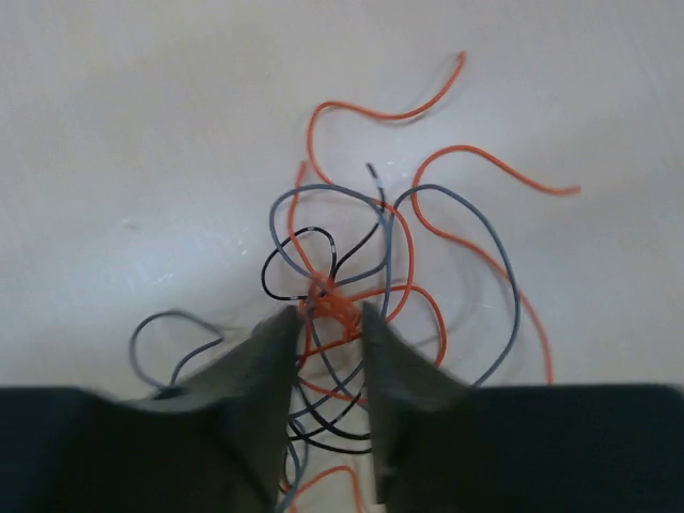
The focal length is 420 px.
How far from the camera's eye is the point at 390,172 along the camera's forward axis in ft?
0.599

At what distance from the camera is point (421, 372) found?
8.5cm

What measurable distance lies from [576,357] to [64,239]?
0.769ft

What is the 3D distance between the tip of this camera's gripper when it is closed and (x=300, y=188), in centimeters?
6.1

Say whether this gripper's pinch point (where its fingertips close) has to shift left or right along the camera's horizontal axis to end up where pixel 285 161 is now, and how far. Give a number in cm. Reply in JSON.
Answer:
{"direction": "left", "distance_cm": 2.0}

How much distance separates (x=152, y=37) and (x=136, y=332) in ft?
0.418

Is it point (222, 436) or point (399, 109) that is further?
point (399, 109)

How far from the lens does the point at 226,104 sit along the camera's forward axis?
0.179 metres

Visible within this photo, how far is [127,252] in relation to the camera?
0.184 meters

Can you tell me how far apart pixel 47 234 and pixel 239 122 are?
9.8 cm

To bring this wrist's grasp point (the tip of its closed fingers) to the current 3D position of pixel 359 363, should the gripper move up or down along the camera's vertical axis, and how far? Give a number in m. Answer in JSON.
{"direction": "down", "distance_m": 0.027}

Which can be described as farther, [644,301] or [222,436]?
[644,301]

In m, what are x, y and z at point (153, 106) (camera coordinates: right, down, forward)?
(-0.081, -0.065, 0.179)

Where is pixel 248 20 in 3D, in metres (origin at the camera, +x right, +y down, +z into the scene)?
(-0.040, -0.101, 0.177)

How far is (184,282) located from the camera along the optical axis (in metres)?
0.185

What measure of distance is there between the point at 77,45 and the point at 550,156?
0.208 m

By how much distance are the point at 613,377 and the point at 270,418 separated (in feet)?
0.570

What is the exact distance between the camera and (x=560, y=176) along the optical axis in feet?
0.601

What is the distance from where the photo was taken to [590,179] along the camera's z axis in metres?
0.184

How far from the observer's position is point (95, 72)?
0.177 m

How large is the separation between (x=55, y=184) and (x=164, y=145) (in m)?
0.051

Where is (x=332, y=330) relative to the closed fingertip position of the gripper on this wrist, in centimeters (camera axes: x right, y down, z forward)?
(0.0, 1.2, 3.7)

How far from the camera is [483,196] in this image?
0.184 m

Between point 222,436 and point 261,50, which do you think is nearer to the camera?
point 222,436

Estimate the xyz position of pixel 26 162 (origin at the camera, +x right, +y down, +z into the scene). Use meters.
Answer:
(-0.137, -0.042, 0.180)
